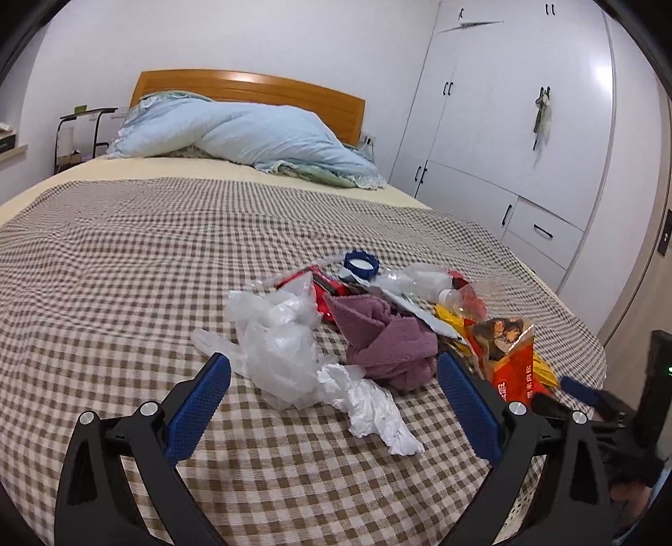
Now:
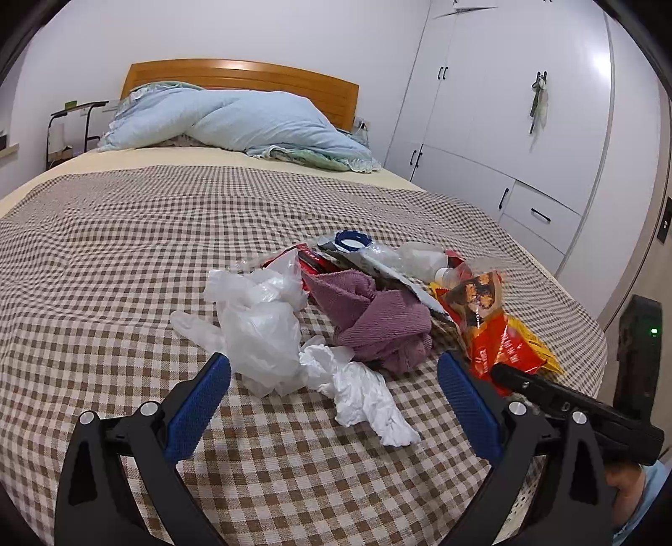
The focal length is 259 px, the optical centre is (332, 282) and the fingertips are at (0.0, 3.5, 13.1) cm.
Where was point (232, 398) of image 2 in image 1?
[253, 411]
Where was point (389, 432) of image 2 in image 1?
[397, 443]
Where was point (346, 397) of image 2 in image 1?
[359, 411]
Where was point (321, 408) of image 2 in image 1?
[334, 421]
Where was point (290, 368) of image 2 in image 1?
[309, 384]
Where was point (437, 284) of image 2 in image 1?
[441, 306]
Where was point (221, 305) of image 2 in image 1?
[241, 325]
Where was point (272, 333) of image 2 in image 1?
[293, 354]
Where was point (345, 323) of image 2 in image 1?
[360, 344]
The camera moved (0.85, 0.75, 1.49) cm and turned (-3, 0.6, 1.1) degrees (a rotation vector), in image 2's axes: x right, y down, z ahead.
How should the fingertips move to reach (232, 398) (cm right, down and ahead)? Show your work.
In image 1: (253, 411)
Lens distortion: too large to triangulate
Estimated depth ≈ 13.5 cm
Right of the camera ≈ -5.9 cm
Down from the camera ≈ 6.9 cm
From the fingertips = (right, down, depth) − fingertips = (-5.9, 6.9, 13.5) − (0.0, 3.5, 13.1) = (-5.9, 3.4, 0.4) cm
If I closed now, would that point be between the fingertips? no
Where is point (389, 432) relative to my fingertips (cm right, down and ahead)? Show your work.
In image 1: (397, 443)
Lens distortion: too large to triangulate
Estimated depth ≈ 12.2 cm
Right of the camera ≈ 3.1 cm
Down from the camera ≈ 8.2 cm
From the fingertips = (right, down, depth) − fingertips = (3.1, 8.2, 12.2) − (0.0, 3.5, 13.1) = (3.1, 4.7, -0.9) cm
If I closed now, would that point be between the fingertips? no
